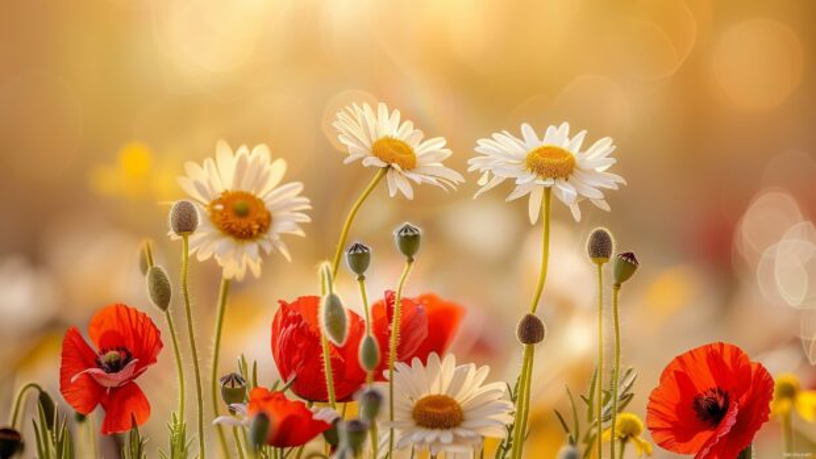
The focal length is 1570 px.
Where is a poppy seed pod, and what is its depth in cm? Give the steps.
Location: (333, 318)
Edge pixels: (328, 293), (340, 345)
Apparent span = sqrt((340 - 328)^2 + (345 - 293)^2) = 53 px
Actual span ≈ 1.7 cm
Depth = focal length * actual span / apparent span = 1570 * 1.7 / 53 = 50.4 cm
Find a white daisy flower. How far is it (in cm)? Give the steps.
Location: (548, 166)
Edge pixels: (471, 158), (625, 182)
Apparent span = sqrt((625 - 471)^2 + (182 - 158)^2) = 156 px
Actual span ≈ 5.7 cm
Depth = focal length * actual span / apparent span = 1570 * 5.7 / 156 = 57.4 cm
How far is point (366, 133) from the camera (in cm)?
56.9
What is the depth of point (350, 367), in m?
0.557
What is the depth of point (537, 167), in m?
0.567
